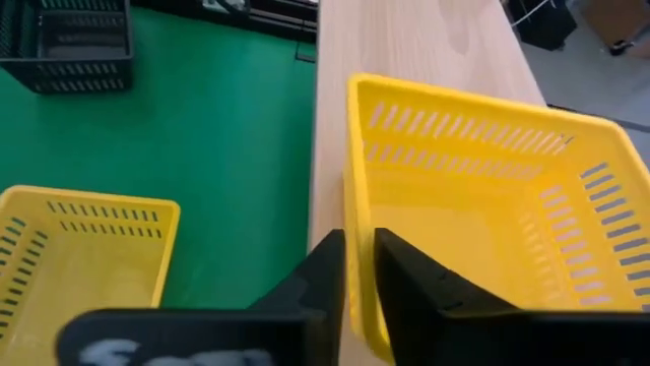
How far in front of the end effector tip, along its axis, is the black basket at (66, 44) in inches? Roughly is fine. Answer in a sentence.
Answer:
It's 11 inches.
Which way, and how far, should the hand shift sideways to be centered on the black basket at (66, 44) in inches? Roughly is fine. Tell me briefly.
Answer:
From here, 11 inches to the left.
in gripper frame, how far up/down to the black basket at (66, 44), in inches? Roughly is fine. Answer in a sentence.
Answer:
Shift 3 inches up.
